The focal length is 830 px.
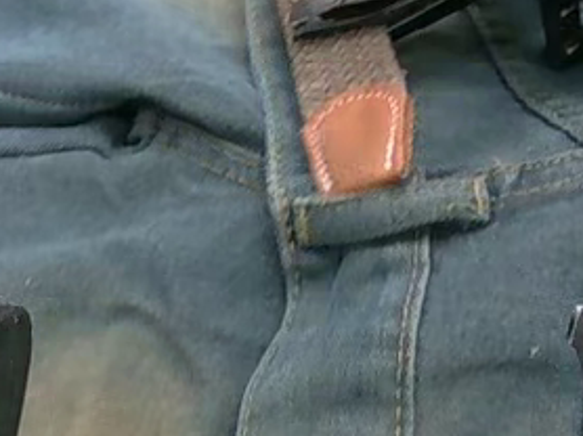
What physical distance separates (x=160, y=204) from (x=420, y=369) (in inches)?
3.85

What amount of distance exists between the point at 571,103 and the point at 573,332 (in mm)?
156

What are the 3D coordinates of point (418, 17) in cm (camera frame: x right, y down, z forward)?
(3.7, -5.8, 24.7)

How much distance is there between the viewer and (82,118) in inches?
10.90

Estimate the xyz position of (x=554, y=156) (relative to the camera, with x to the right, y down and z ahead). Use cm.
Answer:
(7.0, -1.6, 22.5)

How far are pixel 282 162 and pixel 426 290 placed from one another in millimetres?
58

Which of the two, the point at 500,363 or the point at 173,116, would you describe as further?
the point at 173,116

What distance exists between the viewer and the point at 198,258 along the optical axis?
0.774 feet

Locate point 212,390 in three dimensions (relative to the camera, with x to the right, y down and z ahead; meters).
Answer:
(-0.021, 0.045, 0.213)

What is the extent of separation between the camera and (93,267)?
0.775ft

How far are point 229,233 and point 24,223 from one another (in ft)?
0.217

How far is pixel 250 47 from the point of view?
0.274 metres

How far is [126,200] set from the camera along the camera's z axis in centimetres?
25.1

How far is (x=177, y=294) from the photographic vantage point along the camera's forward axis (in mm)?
230

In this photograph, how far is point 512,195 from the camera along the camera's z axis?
22.0 cm

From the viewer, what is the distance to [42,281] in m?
0.235

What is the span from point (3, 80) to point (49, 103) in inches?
0.83

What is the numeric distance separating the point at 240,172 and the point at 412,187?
0.056 m

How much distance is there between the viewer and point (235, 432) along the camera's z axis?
0.200 metres
